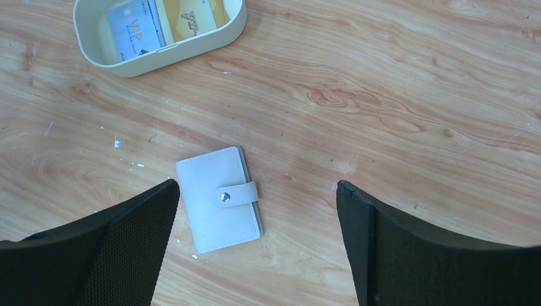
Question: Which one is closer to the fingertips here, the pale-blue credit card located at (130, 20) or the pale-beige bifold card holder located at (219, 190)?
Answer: The nearer one: the pale-beige bifold card holder.

